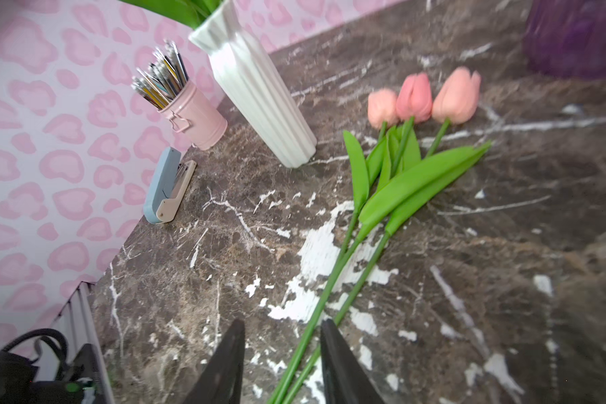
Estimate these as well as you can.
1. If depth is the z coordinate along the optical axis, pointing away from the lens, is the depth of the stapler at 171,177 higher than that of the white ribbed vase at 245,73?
Yes.
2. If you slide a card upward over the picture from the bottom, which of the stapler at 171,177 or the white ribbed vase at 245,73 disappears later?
The white ribbed vase.
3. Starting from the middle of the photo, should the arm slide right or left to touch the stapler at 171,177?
Left.
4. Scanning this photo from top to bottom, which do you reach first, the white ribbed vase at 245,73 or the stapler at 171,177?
The white ribbed vase.
